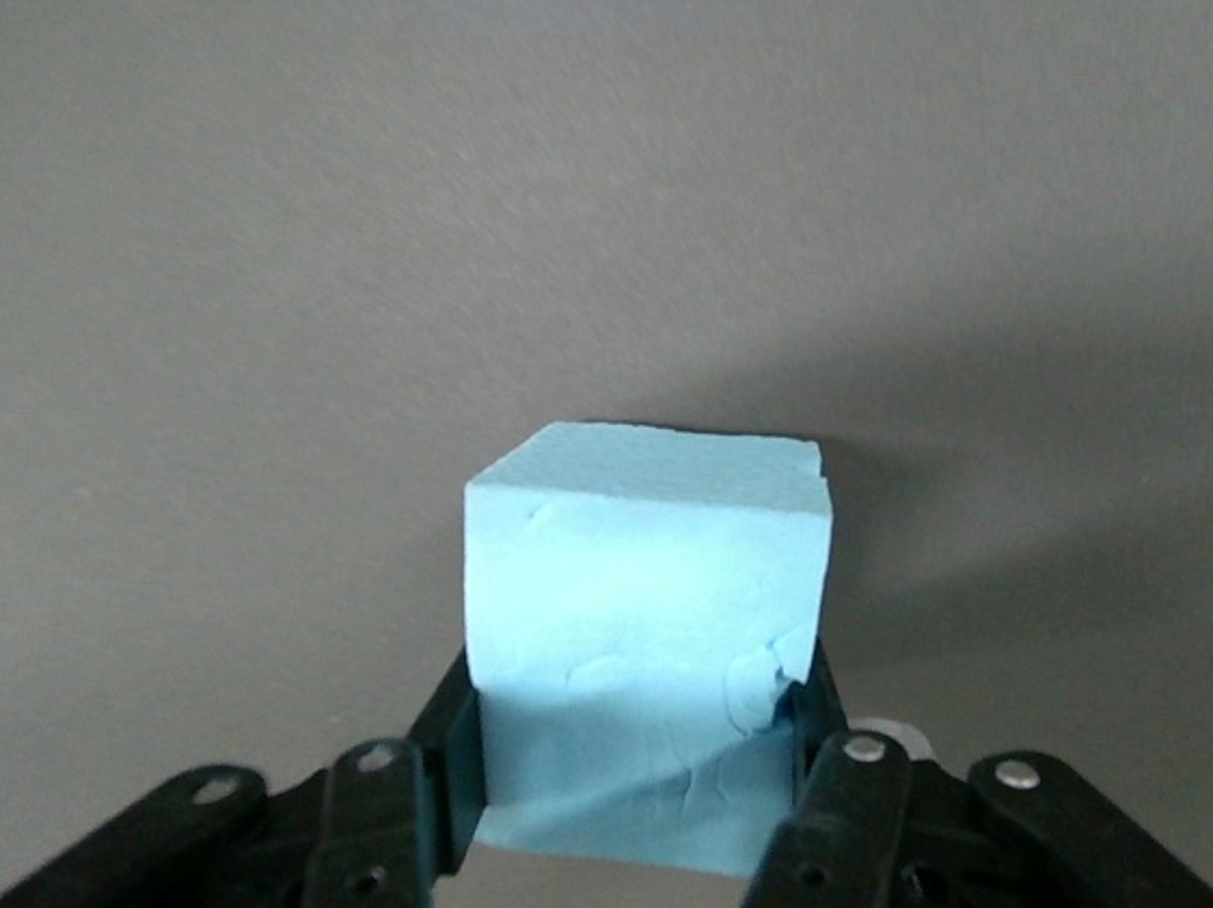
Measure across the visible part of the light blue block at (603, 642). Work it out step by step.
Physical span: about 5.8 cm
Edges: (468, 631), (809, 661)
Span in pixels = sqrt((809 - 468)^2 + (661 - 631)^2) = 342 px
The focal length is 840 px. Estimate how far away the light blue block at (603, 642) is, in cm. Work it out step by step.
Depth = focal length * physical span / span in pixels = 840 * 5.8 / 342 = 14.2 cm
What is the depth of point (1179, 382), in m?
0.180
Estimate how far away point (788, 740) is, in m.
0.141
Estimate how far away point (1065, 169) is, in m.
0.178
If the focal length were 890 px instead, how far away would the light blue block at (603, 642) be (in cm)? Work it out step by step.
Depth = focal length * physical span / span in pixels = 890 * 5.8 / 342 = 15.1 cm
